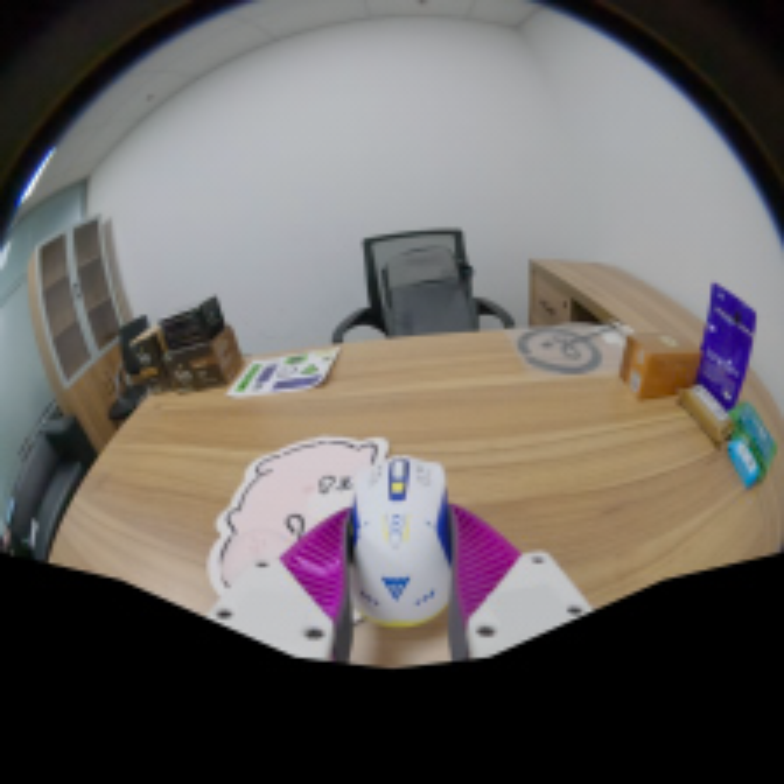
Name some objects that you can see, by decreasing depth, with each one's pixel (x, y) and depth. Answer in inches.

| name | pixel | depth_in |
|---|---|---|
| black office chair | [418, 281] | 42.1 |
| wooden cabinet | [554, 299] | 37.6 |
| white green printed card | [292, 372] | 21.3 |
| brown cardboard box | [218, 362] | 20.6 |
| brown cardboard box | [148, 351] | 20.3 |
| pink mouse pad | [281, 495] | 11.8 |

